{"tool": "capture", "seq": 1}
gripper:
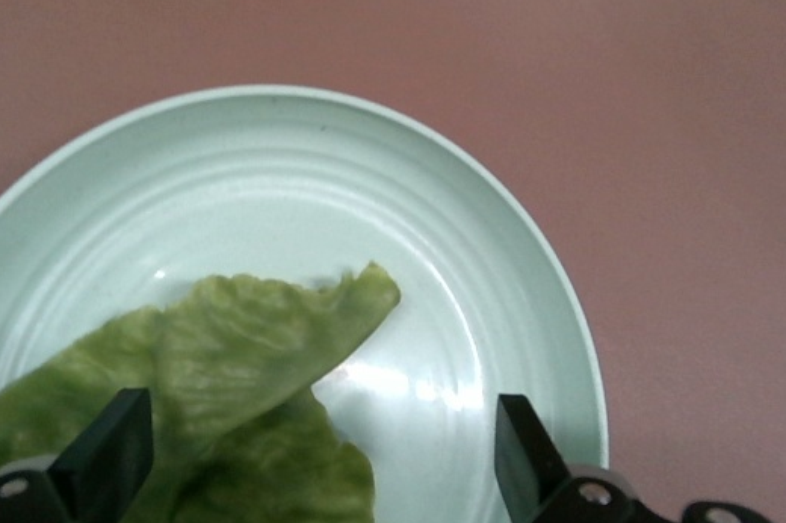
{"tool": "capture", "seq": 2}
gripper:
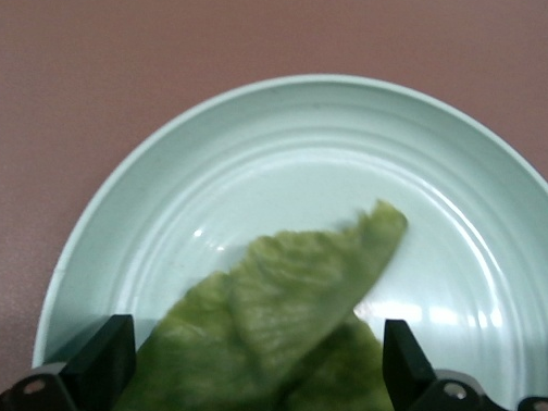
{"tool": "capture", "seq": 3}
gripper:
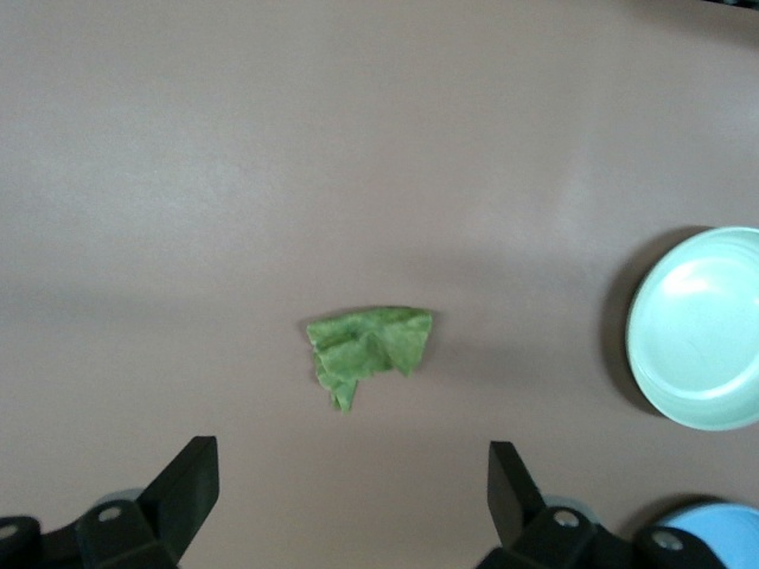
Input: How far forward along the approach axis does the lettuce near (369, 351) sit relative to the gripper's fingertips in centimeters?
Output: 25.3 centimeters
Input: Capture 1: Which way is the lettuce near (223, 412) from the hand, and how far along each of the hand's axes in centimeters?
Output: Left: 2.6 centimeters / up: 0.7 centimeters / back: 0.9 centimeters
